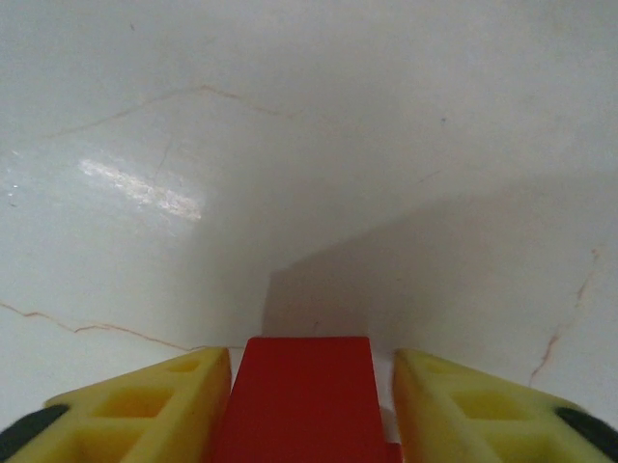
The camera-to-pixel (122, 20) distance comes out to 7.5 cm.
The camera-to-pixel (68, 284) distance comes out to 9.8 cm.
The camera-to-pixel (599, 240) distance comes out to 8.5 cm.
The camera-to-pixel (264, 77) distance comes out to 7.7 cm.
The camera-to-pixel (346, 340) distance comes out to 9.8 cm.
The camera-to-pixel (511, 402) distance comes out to 6.7 cm.
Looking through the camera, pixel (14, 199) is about 9.0 cm away.
